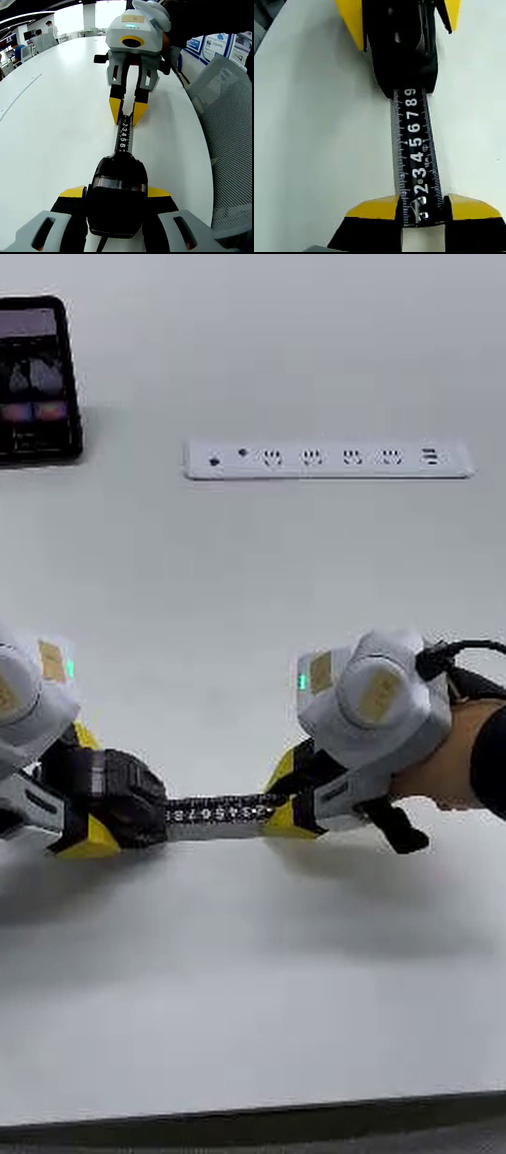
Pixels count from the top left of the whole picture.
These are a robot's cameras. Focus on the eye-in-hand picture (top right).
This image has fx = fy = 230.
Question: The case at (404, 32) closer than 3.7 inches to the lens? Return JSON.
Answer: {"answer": false}

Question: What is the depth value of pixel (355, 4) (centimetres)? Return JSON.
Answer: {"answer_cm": 14.0}

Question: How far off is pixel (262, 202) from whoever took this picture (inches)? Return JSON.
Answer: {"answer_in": 6.0}

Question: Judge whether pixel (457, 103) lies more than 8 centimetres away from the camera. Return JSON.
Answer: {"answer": true}

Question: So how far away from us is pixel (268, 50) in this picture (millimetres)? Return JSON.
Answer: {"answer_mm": 242}

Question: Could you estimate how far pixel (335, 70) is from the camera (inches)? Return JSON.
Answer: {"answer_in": 7.8}

